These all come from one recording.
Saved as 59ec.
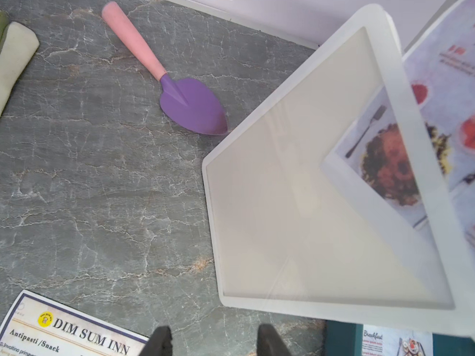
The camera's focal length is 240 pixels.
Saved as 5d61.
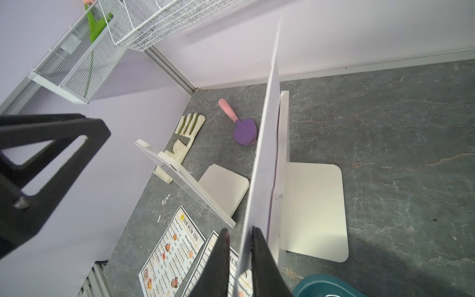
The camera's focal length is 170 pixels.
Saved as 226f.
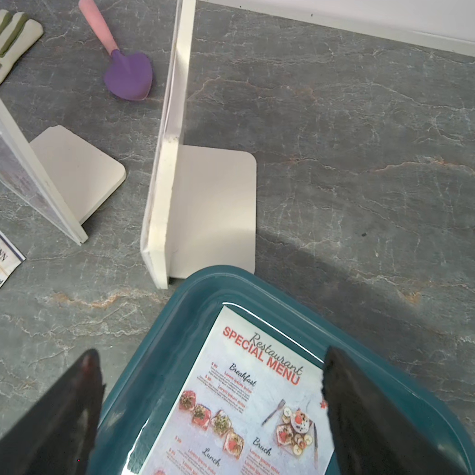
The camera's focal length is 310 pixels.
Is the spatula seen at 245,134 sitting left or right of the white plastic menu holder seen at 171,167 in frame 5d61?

Right

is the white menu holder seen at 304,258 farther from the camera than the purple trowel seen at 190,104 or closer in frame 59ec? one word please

Closer

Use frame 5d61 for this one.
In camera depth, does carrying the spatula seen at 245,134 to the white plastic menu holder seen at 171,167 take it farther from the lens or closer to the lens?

Closer

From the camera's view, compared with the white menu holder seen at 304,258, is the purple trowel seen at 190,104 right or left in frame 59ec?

Left

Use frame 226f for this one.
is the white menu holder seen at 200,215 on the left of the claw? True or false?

True

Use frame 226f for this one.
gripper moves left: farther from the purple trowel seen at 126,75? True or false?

False

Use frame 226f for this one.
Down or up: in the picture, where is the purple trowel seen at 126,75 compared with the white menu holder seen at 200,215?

Up

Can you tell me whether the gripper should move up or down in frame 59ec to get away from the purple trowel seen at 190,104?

Down

